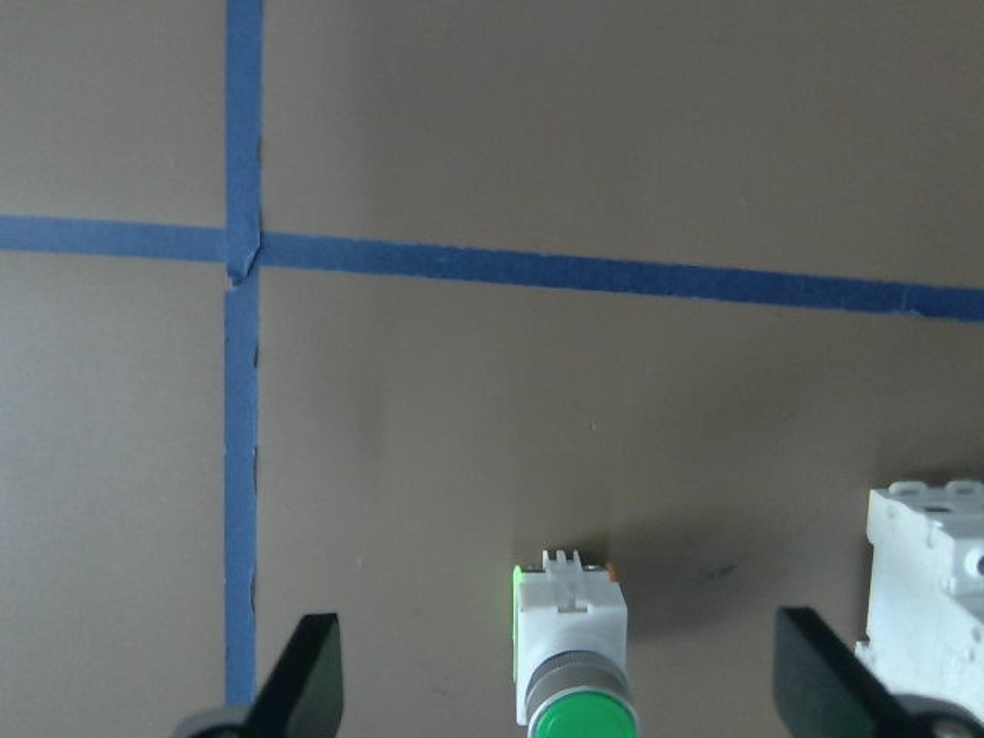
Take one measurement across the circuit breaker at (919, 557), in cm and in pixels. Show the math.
Actual size ~ 6.1 cm
Endpoints: (919, 480), (919, 694)
Size in the image = 694 - 480 = 214 px
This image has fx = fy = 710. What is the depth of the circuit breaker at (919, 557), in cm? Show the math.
Depth = focal length * actual size / size in the image = 710 * 6.1 / 214 = 20.2 cm
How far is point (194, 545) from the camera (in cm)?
22.1
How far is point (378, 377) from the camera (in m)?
0.21
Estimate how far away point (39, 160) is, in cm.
19.8
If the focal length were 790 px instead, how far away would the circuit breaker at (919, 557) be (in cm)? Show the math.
Depth = focal length * actual size / size in the image = 790 * 6.1 / 214 = 22.5 cm
